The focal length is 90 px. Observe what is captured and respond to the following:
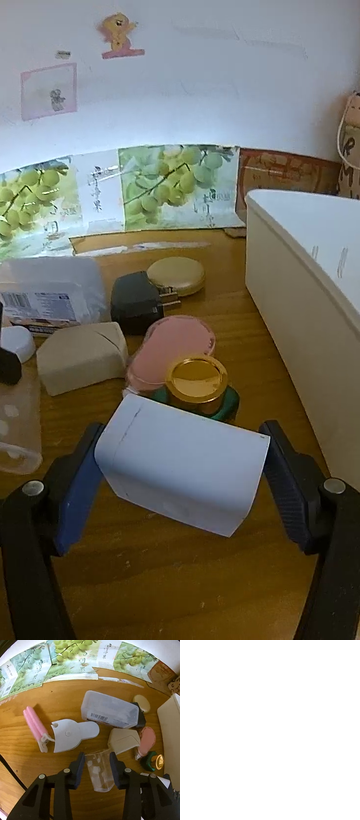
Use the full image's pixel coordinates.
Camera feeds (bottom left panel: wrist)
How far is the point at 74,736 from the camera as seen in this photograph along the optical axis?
0.135 meters

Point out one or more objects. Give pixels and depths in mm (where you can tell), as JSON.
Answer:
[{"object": "beige box", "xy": [124, 741], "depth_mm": 136}, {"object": "gold compact", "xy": [142, 703], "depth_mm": 171}, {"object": "black charger", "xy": [141, 719], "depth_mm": 149}, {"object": "clear plastic case", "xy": [100, 774]}, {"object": "frosted barcode box", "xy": [107, 710], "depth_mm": 113}]

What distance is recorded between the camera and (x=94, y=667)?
20.9cm

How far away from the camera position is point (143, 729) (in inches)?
6.05

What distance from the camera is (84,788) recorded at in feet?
0.431

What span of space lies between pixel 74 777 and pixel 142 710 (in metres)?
0.191

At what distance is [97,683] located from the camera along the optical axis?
0.628 feet

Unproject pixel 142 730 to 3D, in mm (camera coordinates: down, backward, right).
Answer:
(-1, -153, 109)

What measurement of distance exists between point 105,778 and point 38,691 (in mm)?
239

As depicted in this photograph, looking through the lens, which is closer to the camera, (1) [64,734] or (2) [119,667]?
(1) [64,734]

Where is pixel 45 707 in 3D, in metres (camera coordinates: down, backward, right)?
(-0.048, -0.164, -0.097)

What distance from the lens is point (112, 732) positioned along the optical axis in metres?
0.143

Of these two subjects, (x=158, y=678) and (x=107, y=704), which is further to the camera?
(x=158, y=678)

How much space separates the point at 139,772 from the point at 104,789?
0.096 meters

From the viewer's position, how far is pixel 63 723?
5.47 inches

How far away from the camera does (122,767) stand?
8.1 cm

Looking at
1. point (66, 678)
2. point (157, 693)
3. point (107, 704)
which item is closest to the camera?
point (107, 704)

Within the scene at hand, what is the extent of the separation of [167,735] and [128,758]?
0.126 meters
